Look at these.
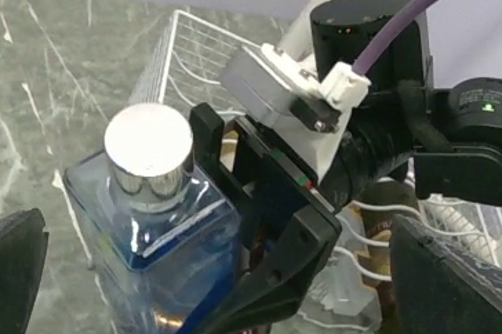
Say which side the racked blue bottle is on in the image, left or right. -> left
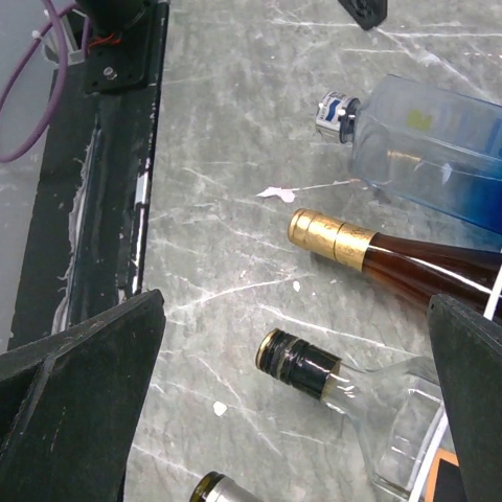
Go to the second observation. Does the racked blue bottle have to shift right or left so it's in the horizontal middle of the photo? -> left
